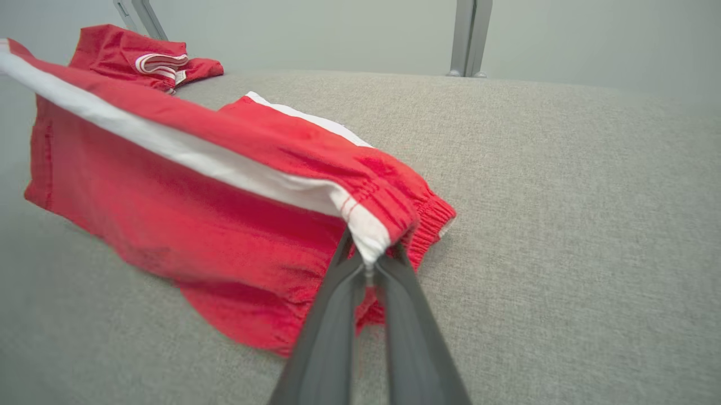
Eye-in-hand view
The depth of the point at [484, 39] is 63.1 cm.
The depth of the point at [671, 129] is 26.2 cm.
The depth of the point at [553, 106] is 30.6 cm.
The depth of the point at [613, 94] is 32.6 cm.
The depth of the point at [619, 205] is 20.2 cm.
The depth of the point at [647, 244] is 17.9 cm.
